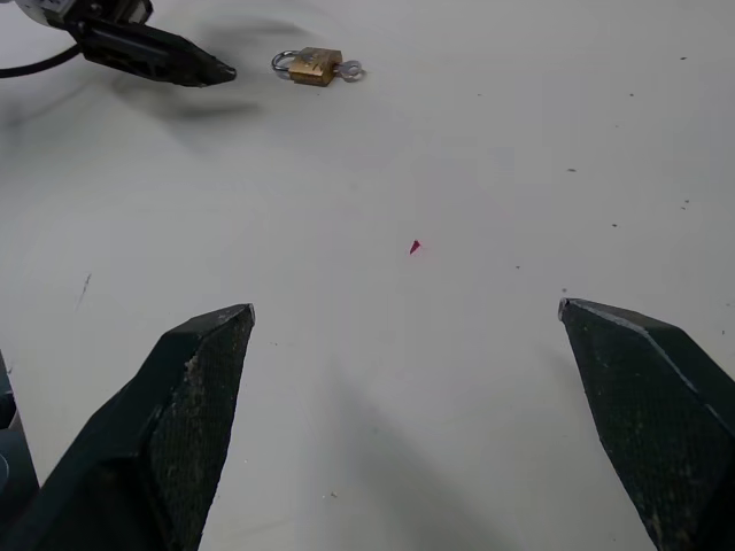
1. What's the camera's distance to the padlock @ (311, 64)?
1) 26.3 centimeters
2) 18.1 centimeters
1
2. Please tell me whether point (454, 519) or point (173, 423) is farther from the camera.
1) point (454, 519)
2) point (173, 423)
1
3. Need depth of point (45, 400) from the camera.
1) 18.2 centimeters
2) 11.2 centimeters
1
4. How far is point (393, 515) from where the picture was taken?
1) 3.8 centimeters
2) 13.4 centimeters
3) 5.7 centimeters
4) 8.8 centimeters
2
5. Report the depth value at point (199, 421).
1) 3.4 centimeters
2) 14.5 centimeters
3) 29.9 centimeters
4) 7.1 centimeters
4
6. I need to know if point (202, 331) is closer than 4 centimeters to the camera.
1) Yes
2) No
2
